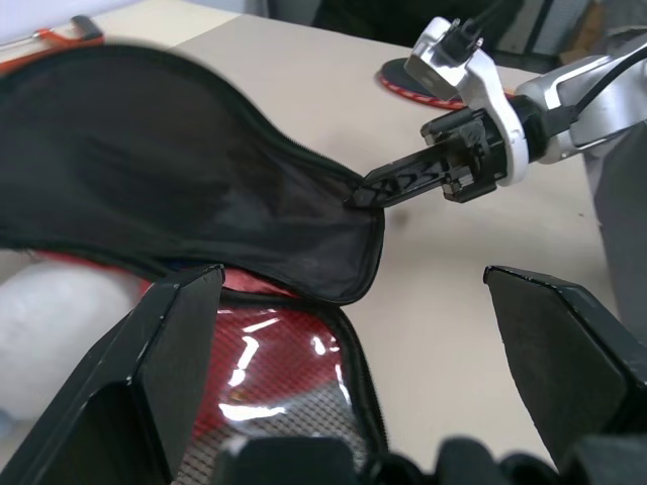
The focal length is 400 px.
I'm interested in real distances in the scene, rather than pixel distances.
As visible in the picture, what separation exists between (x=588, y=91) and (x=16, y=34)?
2.274ft

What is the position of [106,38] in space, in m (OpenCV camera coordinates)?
(-0.313, -0.302, 0.572)

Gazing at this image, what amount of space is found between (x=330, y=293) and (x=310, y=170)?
110mm

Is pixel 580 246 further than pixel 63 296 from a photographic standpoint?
Yes

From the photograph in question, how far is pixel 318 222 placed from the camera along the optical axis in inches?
11.56

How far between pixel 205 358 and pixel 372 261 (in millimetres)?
206

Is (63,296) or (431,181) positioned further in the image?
(431,181)

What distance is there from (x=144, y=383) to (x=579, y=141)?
288 mm

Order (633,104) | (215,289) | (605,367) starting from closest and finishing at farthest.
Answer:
1. (605,367)
2. (215,289)
3. (633,104)

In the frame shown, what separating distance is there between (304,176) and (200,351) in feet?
0.793

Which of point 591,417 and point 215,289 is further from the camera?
point 215,289

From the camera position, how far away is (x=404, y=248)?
30.7 centimetres

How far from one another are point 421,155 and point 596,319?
0.700ft

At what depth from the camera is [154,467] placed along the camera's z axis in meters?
0.065

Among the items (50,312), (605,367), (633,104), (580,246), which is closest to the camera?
(605,367)

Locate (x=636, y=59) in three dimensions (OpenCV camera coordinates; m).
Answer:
(0.187, -0.111, 0.232)

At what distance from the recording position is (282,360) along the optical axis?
21.8 cm

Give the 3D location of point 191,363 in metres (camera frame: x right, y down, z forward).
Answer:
(-0.026, 0.023, 0.078)

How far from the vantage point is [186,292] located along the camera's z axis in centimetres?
7.8

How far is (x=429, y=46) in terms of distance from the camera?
9.60 inches

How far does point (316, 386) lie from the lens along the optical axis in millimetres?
214

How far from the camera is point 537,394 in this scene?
79 millimetres

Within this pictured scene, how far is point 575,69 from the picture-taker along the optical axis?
25.0cm
